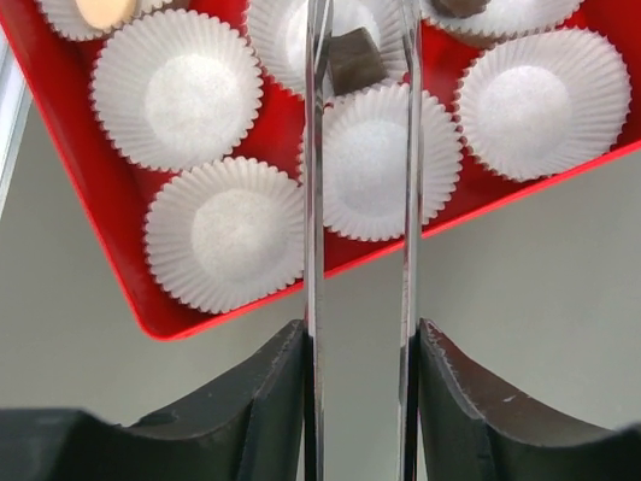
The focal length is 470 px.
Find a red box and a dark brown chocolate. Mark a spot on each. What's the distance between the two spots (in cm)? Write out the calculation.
Red box: pixel (639, 16), depth: about 19.9 cm
Dark brown chocolate: pixel (356, 62), depth: about 21.6 cm
Gap across the image: about 12.2 cm
Depth gap = 21.6 - 19.9 = 1.7 cm
Total distance = sqrt(gap across the image^2 + depth gap^2) = sqrt(12.2^2 + 1.7^2) = 12.3 cm
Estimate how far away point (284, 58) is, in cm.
21.8
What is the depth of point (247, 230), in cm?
24.7
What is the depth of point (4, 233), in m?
0.255
